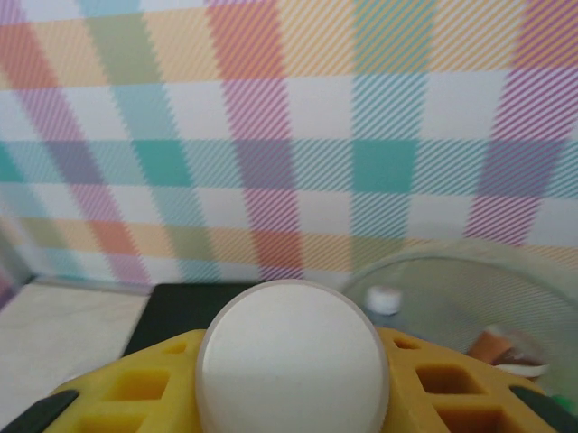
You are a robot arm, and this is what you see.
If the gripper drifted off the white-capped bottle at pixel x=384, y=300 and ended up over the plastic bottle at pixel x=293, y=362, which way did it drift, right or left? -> Left
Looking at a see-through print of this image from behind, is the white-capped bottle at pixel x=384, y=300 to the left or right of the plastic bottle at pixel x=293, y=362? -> Left
